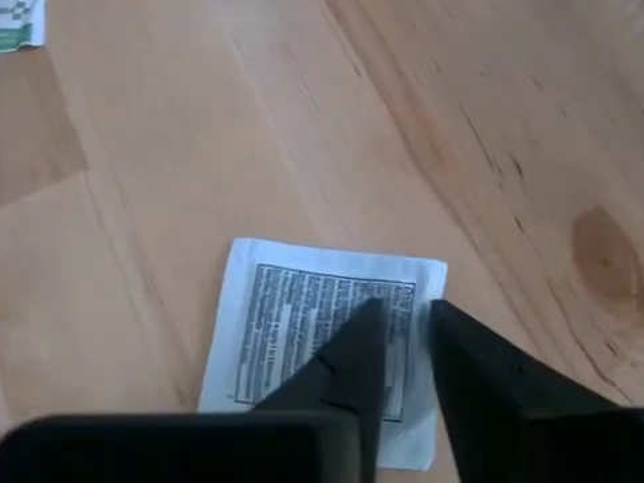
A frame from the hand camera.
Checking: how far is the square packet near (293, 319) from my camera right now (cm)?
Estimated at 10.1 centimetres.

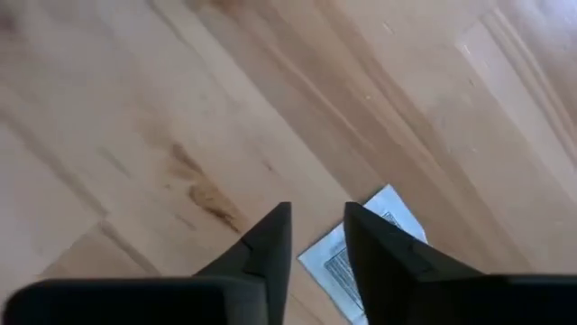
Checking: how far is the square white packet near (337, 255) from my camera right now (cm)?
Estimated at 15.8 centimetres.

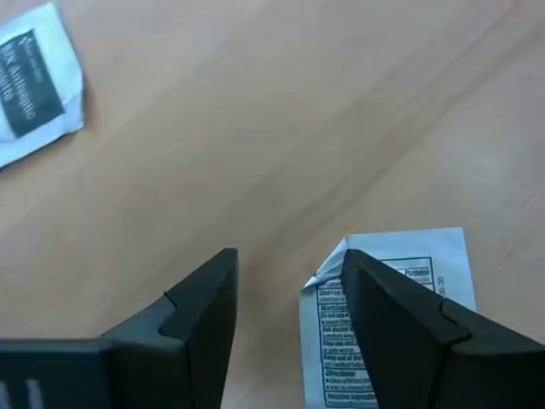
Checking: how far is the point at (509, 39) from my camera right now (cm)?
Estimated at 11.4 centimetres.

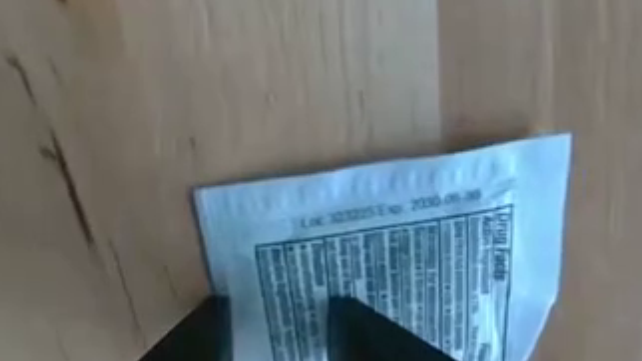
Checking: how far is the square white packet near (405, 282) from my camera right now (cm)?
Estimated at 11.2 centimetres.

